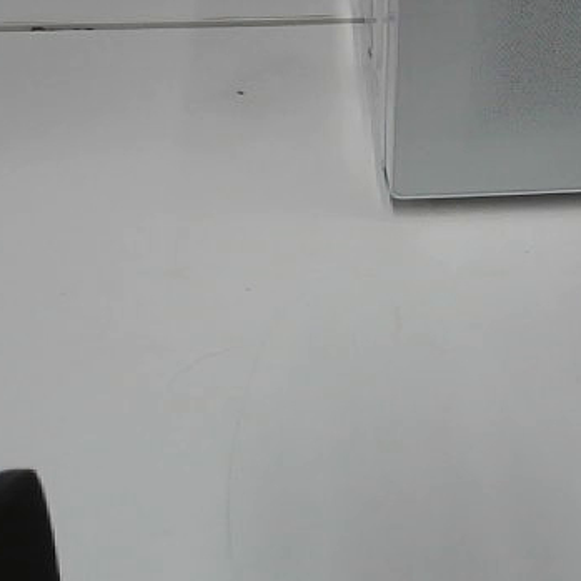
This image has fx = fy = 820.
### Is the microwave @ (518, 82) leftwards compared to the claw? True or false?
false

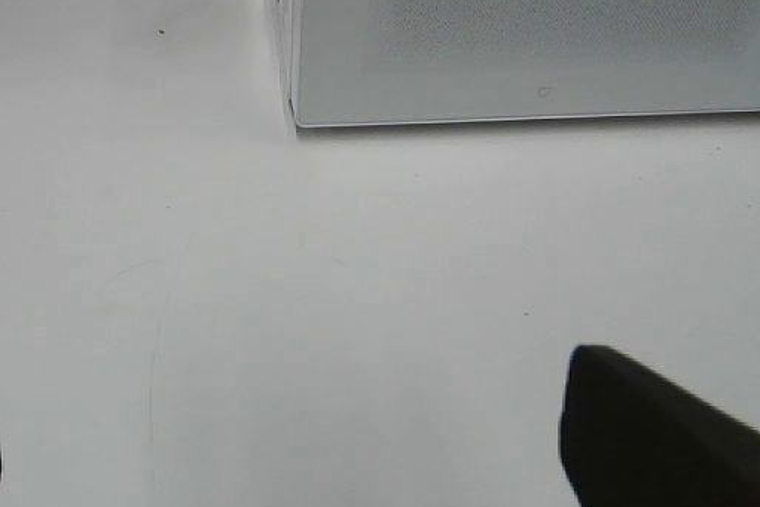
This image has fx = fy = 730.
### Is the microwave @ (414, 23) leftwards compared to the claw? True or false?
false

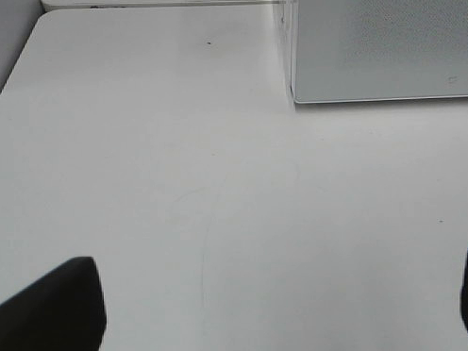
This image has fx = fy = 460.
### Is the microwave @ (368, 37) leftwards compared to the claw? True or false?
false

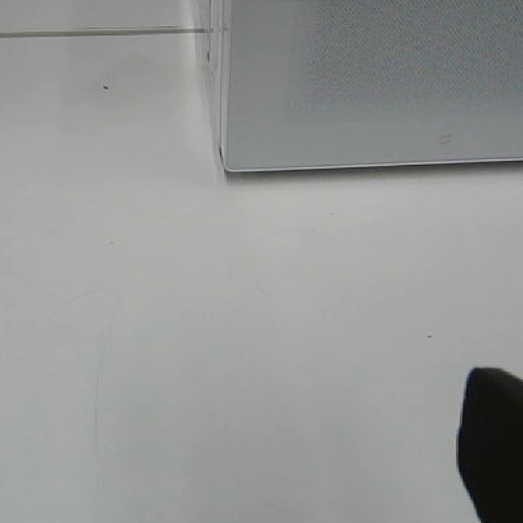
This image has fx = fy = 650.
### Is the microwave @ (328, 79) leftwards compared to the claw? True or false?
false

